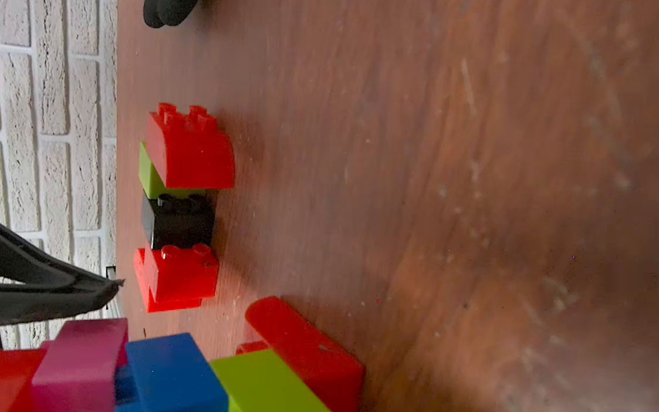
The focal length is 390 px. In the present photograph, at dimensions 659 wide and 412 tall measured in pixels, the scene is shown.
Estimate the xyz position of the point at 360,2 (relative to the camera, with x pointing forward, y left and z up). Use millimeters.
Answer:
(103, -6, 45)

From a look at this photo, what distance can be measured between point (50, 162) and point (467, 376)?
2.104 ft

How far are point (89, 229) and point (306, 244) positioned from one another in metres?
0.605

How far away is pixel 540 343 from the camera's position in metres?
0.072

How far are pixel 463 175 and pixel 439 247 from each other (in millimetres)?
14

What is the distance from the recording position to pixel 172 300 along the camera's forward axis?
187mm

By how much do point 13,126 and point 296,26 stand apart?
0.576 meters

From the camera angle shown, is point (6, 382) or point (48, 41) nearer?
point (6, 382)

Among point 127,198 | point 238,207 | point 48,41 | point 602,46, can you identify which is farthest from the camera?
point 48,41

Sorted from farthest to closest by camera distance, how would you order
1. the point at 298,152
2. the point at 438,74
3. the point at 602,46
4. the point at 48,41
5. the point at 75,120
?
1. the point at 75,120
2. the point at 48,41
3. the point at 298,152
4. the point at 438,74
5. the point at 602,46

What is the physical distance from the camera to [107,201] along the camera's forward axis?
59.2cm

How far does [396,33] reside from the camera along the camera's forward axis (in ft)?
0.311

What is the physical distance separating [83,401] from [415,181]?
0.090 metres

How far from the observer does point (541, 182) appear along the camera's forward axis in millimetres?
72

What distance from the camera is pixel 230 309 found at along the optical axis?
0.579ft

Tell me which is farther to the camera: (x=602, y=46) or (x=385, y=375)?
(x=385, y=375)

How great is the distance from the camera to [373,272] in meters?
0.100

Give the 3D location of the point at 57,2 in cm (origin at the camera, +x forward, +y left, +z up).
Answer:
(49.4, 37.2, 26.5)

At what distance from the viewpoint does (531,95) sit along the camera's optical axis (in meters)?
0.073

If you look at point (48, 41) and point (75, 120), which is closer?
point (48, 41)

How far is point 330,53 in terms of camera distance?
11.2cm

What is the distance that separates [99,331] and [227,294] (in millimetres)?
74

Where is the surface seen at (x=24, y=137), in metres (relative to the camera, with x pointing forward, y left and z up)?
(0.501, 0.444, 0.099)
